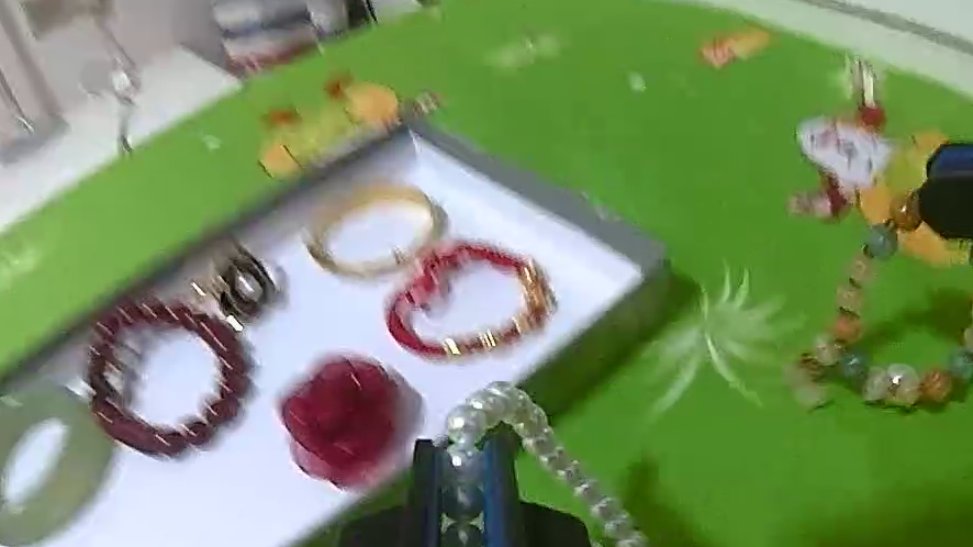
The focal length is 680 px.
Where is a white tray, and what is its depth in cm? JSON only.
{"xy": [169, 536], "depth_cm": 21.5}
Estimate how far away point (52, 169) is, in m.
0.928
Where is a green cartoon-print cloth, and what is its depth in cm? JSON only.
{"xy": [950, 542], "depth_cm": 15.5}
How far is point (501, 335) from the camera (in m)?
0.247
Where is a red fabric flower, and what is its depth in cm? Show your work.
Pixel: (340, 417)
Endpoints: (308, 473), (373, 362)
Size in pixels = √((373 − 308)² + (473 − 362)²) = 129 px
Real size ≈ 4.4 cm
Depth = focal length × real size / size in pixels = 680 × 4.4 / 129 = 23.2 cm
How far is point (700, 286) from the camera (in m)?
0.254
